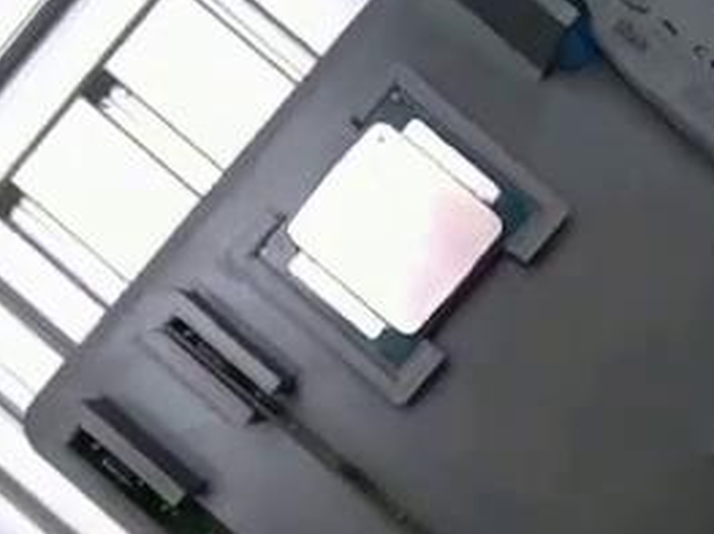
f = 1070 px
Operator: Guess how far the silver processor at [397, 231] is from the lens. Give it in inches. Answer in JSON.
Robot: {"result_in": 10.4}
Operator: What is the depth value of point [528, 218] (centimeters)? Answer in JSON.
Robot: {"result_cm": 26.9}
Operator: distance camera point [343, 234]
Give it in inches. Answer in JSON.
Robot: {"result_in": 10.5}
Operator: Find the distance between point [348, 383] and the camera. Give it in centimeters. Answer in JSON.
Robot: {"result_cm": 27.6}
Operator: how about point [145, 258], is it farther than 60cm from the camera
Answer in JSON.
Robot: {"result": false}
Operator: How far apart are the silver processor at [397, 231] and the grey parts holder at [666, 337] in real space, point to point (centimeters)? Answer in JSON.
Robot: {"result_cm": 7.4}
